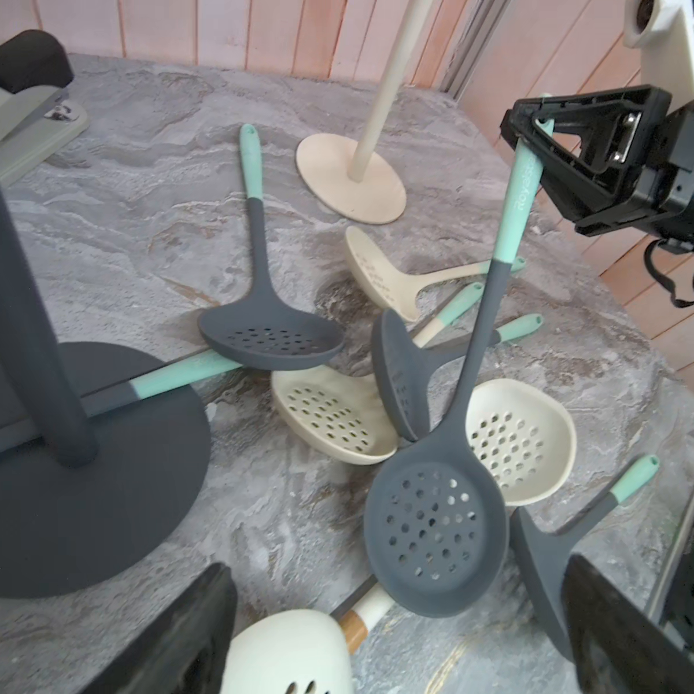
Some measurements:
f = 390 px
Input: How much do the fingers need to go left or right to get in line with the dark grey rack seen at (5, 270)? Reply in plain English.
Output: I'd say 113mm left.
Input: Where does the dark grey rack seen at (5, 270) lie vertically with respect to the gripper's line of approach, according to the wrist camera? Reply in plain English.
Output: That's 58mm up, gripper frame.
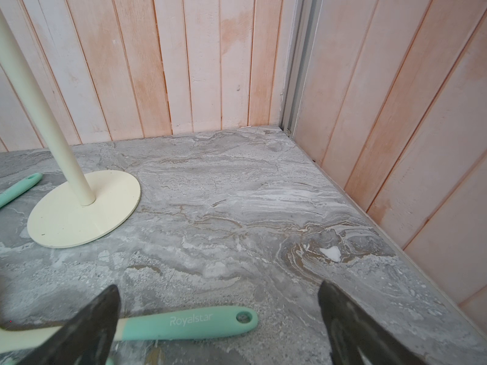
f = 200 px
Input: How much do the fingers need to go left or right to get in line with the cream skimmer seen at (188, 322)? Reply in plain English.
Output: I'd say 29mm left.
Input: Where does the cream skimmer seen at (188, 322) lie vertically with respect to the gripper's line of approach, according to the wrist camera? Reply in plain English.
Output: That's 86mm down, gripper frame.
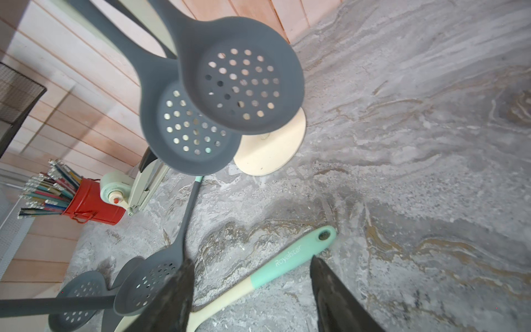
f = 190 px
Input: How much do the fingers need to go left or right to get in line with the mint-handled skimmer seen at (290, 258)? Reply in plain English.
Output: I'd say 37mm right.
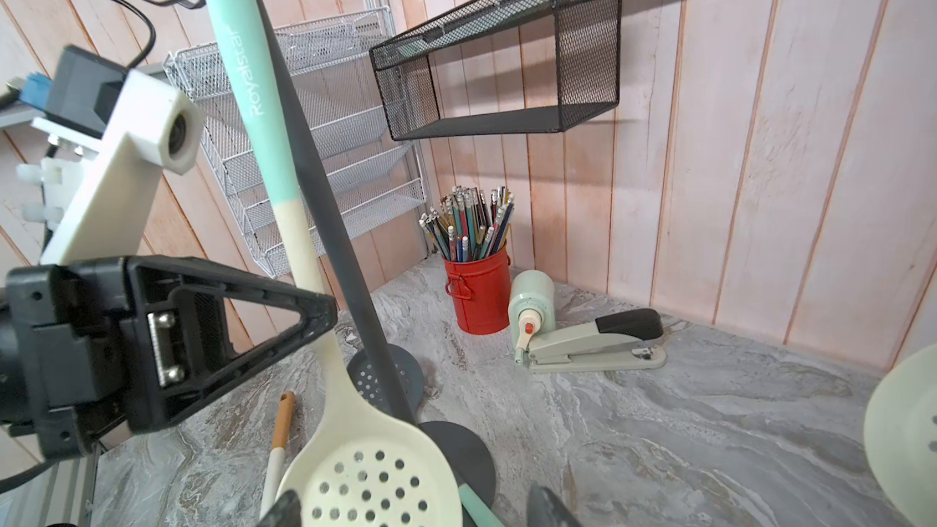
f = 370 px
Input: How much do the fingers need to go left or right to get in line with the stapler seen at (593, 342)? Reply in plain English.
Output: I'd say 202mm right.
